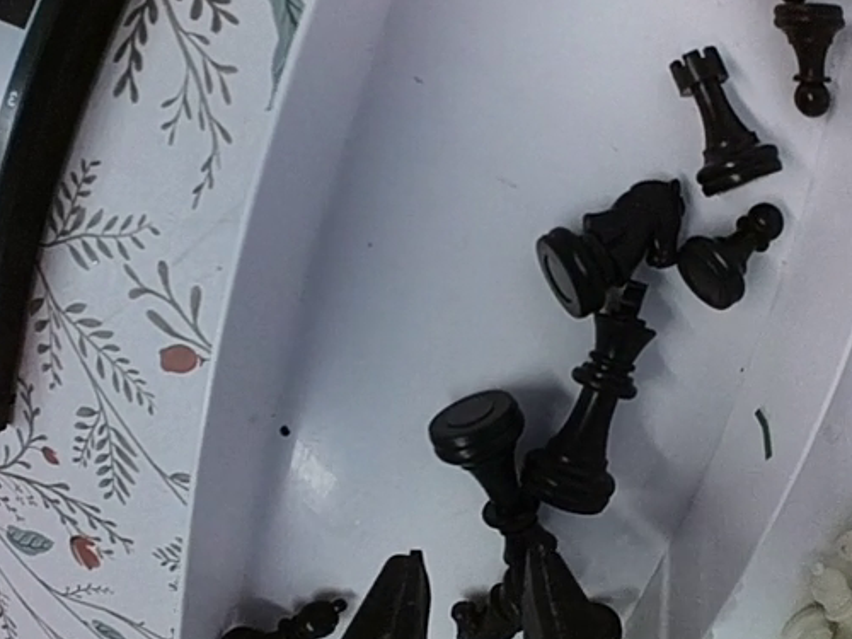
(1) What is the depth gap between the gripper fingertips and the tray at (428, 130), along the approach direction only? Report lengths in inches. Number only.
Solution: 2.2
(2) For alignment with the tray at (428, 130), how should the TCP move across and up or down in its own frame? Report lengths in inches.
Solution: left by 0.3, then up by 2.6
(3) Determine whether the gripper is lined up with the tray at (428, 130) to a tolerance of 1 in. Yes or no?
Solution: No.
